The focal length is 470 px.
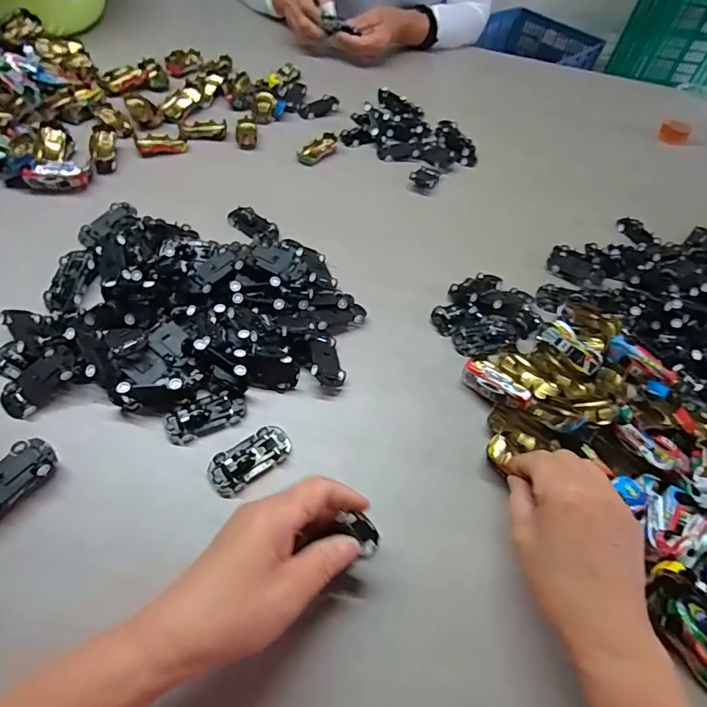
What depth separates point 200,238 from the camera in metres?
0.511

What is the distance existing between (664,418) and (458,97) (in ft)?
2.323

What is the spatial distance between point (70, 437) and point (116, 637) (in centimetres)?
19.1

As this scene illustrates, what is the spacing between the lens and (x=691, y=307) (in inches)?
18.71

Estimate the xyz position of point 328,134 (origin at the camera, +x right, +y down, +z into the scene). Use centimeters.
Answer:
(-3.5, -30.4, 64.7)

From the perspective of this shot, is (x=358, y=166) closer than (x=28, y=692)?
No

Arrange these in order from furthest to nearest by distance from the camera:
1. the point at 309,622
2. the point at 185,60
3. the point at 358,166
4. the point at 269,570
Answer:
the point at 185,60, the point at 358,166, the point at 309,622, the point at 269,570

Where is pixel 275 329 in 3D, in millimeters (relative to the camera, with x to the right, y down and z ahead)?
(-68, -21, 411)

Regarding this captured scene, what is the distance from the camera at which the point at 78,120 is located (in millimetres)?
613

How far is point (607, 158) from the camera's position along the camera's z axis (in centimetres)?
80.7

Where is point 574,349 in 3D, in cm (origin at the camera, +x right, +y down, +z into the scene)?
(21.3, -0.4, 44.9)

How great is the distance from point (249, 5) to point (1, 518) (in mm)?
1009

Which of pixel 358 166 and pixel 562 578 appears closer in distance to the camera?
pixel 562 578

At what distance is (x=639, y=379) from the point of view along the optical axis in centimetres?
44.8

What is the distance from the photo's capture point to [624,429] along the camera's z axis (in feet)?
1.270

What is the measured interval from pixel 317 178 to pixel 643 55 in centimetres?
229.1

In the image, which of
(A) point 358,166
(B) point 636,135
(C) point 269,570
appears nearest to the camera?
(C) point 269,570

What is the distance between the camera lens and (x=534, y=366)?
451 mm

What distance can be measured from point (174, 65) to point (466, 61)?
55.4 centimetres

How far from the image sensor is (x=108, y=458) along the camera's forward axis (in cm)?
36.1

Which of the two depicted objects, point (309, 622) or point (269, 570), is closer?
point (269, 570)

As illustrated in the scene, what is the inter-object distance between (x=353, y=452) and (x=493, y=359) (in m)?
0.166

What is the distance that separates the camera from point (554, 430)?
39.6cm
